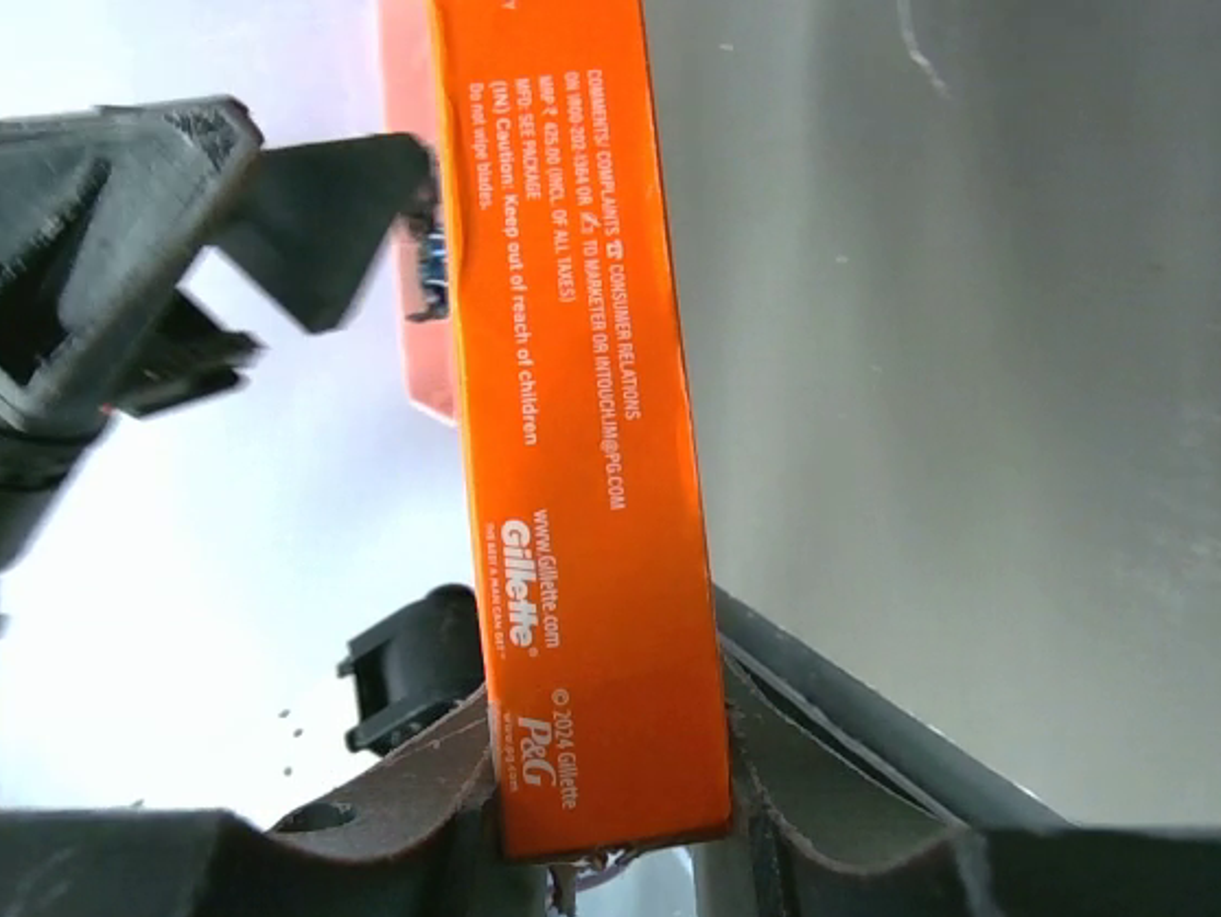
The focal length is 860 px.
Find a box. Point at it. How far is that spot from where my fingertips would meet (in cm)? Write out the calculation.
Where the fingertips would meet: at (623, 649), depth ~ 14.9 cm
Box: at (605, 677), depth ~ 8.8 cm
Forward = object depth - fingertip depth = 8.8 - 14.9 = -6.1 cm
Right of the fingertips ~ 0.0 cm
Down from the fingertips ~ -0.5 cm
Straight-line distance = sqrt(forward**2 + right**2 + down**2) = sqrt((-6.1)**2 + 0.0**2 + (-0.5)**2) = 6.1 cm
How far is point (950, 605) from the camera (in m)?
0.255
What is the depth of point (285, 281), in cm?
29.1
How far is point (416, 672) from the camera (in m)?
0.427
